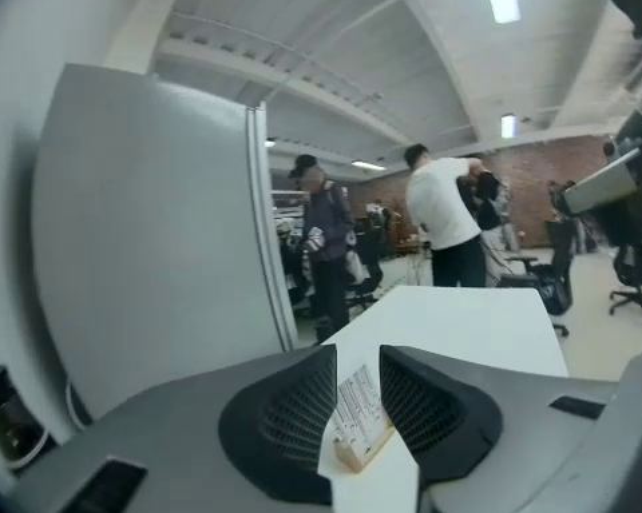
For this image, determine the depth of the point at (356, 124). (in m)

3.30 m

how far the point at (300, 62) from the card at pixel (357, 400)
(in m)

2.80 m

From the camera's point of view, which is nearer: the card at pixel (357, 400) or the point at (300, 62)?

the card at pixel (357, 400)

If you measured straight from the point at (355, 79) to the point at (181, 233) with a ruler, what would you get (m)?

2.88 m

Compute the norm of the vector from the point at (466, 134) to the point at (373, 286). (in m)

4.10 m

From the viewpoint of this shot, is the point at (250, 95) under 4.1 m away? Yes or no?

yes

